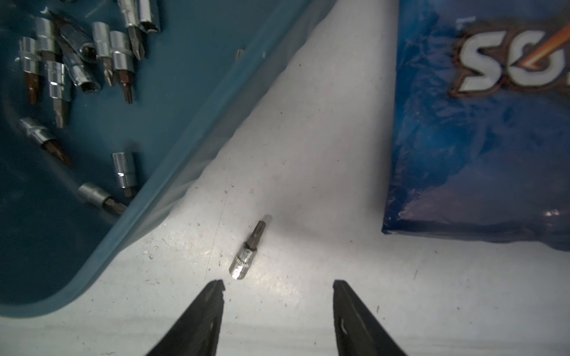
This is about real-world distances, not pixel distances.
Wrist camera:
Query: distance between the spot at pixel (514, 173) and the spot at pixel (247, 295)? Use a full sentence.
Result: Between the spot at pixel (514, 173) and the spot at pixel (247, 295), the distance is 162 millimeters.
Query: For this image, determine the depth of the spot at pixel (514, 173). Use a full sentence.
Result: The range from the camera to the spot at pixel (514, 173) is 97 millimeters.
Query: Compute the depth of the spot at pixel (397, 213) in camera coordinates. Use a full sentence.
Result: The distance from the camera to the spot at pixel (397, 213) is 110 millimeters.
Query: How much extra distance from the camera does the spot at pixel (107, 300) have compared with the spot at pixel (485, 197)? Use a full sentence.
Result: From the camera, the spot at pixel (107, 300) is more distant than the spot at pixel (485, 197) by 47 millimeters.
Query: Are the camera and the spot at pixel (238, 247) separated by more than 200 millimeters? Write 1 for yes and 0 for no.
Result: 0
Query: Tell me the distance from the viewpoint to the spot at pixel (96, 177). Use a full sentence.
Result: Looking through the camera, the spot at pixel (96, 177) is about 136 millimeters away.
